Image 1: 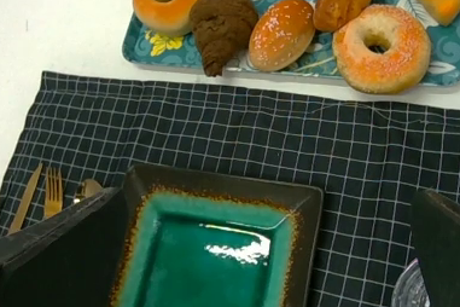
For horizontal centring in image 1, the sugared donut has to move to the left.
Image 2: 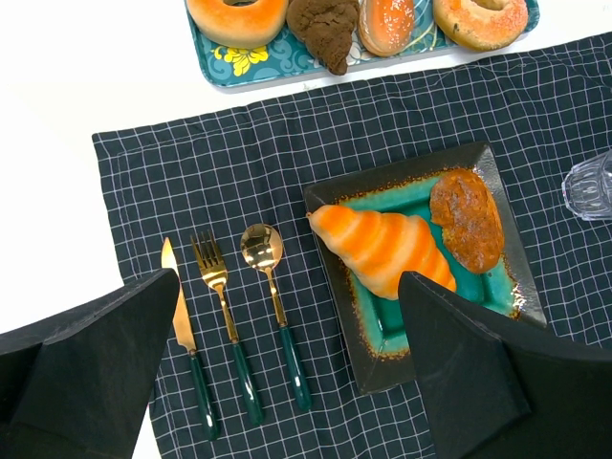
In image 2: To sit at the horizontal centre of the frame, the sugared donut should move left.
